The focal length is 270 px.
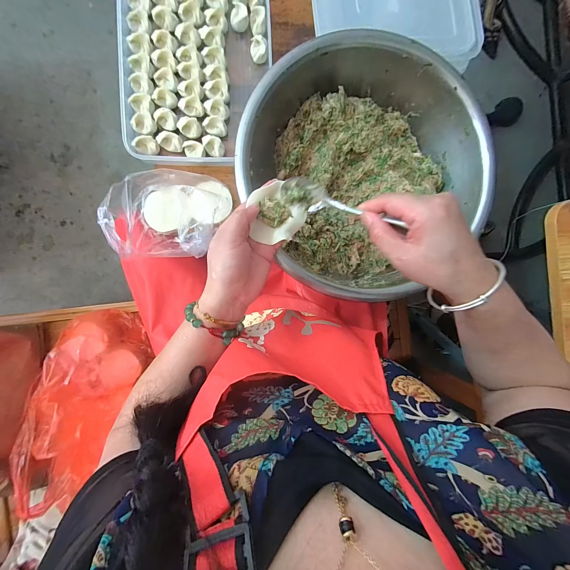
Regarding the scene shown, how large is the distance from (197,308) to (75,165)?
1.018 m

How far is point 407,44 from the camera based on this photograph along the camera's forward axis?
1.302ft

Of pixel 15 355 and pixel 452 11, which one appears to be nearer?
pixel 452 11

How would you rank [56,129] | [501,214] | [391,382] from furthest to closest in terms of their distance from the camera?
1. [501,214]
2. [56,129]
3. [391,382]

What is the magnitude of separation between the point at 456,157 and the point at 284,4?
1.442 ft

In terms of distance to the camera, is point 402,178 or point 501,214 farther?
point 501,214

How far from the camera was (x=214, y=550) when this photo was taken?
14.4 cm

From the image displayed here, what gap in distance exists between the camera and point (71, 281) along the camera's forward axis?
37.83 inches

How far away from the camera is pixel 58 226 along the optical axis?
953mm

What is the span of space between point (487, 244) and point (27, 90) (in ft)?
6.412

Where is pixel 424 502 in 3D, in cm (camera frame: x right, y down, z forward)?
(8.4, 13.0, 15.9)

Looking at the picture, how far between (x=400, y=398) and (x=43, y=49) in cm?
154.5

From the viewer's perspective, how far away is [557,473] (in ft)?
0.601

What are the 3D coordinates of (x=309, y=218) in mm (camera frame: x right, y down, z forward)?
(41, -111, 445)

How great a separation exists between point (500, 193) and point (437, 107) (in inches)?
43.26

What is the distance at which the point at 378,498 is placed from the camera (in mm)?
167

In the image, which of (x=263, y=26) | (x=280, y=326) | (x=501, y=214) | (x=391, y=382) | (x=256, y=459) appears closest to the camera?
(x=256, y=459)

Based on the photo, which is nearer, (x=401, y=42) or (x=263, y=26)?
(x=401, y=42)

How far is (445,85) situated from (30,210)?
1.282m

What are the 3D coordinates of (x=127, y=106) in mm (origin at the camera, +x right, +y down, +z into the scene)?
(-272, -309, 460)

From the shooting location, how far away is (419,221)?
0.729 feet

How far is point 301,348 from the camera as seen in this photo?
0.315m

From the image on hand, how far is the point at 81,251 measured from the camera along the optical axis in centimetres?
98.6
